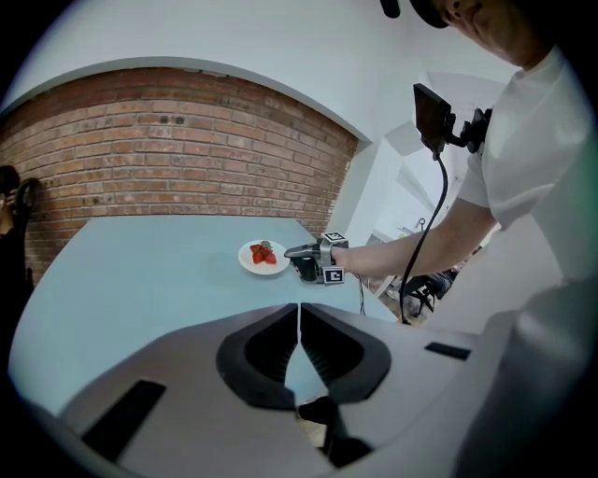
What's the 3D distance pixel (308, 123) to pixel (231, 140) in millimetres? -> About 428 mm
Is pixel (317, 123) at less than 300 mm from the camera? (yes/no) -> No
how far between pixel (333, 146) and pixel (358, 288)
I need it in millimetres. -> About 845 mm
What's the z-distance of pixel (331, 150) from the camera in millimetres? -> About 817 mm
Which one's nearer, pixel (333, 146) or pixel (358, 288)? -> Pixel (358, 288)
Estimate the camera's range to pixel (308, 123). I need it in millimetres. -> About 657 mm
